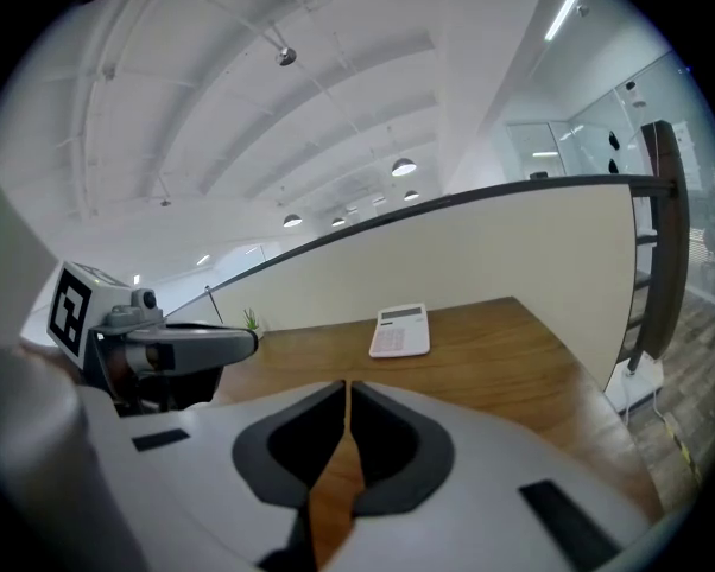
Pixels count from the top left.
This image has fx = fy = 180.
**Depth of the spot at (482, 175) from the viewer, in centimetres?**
About 263.7 centimetres.

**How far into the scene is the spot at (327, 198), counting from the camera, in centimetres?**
About 525.0 centimetres.

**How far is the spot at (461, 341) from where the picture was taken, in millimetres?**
Roughly 301 millimetres.

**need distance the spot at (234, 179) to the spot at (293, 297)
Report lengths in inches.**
Somewhere around 182.8 inches.

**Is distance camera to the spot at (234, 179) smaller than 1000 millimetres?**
No

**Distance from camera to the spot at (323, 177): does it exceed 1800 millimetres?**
Yes

